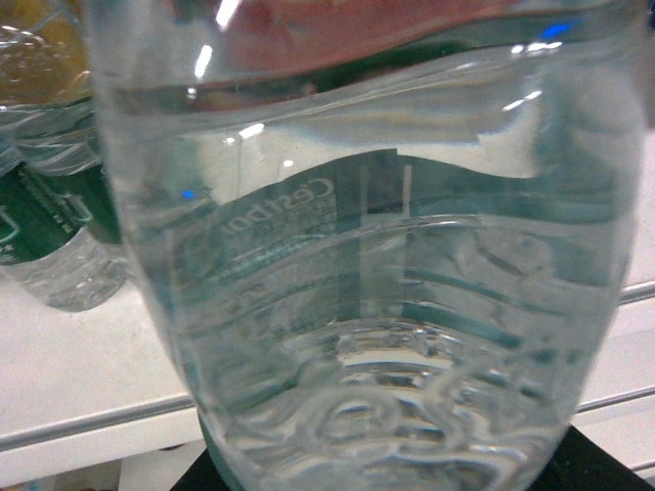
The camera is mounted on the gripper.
the point at (59, 230) camera distance: 24.2 cm
range the white shelf located at (72, 380) to the point at (129, 397): 4.5 cm
nearer to lens (the point at (88, 307) / the point at (129, 397)): The point at (129, 397)
the point at (48, 410) observed depth: 25.2 cm
camera depth of the white shelf located at (72, 380): 26.3 cm
